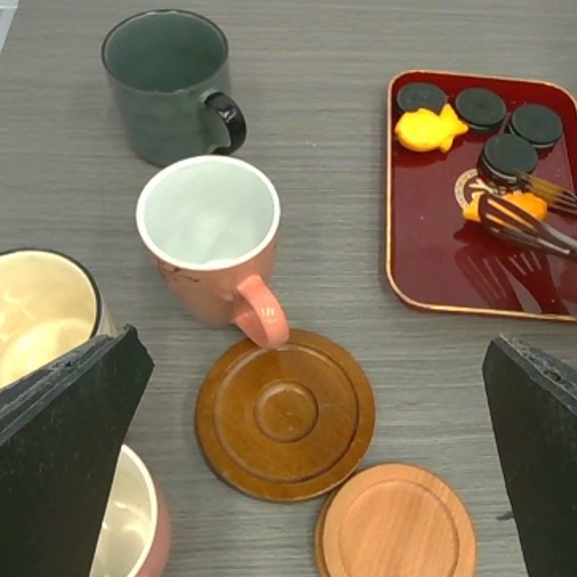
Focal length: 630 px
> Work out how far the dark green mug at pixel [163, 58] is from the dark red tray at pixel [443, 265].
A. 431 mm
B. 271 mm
B
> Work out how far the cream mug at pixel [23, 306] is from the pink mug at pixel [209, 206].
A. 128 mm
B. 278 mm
A
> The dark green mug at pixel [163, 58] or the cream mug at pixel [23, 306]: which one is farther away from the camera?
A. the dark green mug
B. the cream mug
A
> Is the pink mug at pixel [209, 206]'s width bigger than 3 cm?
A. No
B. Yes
B
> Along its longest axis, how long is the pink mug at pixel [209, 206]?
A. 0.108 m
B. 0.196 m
A
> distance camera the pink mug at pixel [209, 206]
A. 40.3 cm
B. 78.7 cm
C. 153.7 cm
A
